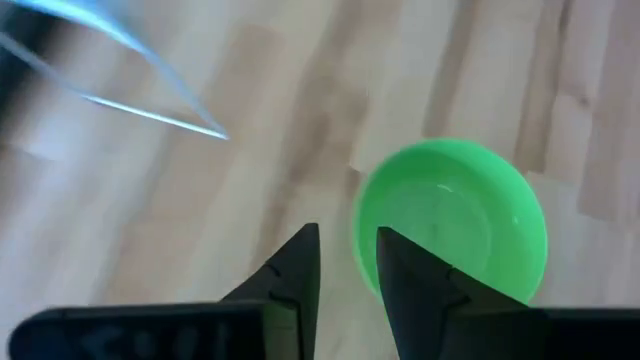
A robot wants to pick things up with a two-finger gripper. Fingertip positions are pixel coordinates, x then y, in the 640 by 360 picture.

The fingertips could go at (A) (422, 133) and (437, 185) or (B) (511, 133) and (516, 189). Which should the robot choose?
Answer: A

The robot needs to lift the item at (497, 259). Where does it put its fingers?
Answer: [[446, 129], [448, 194]]

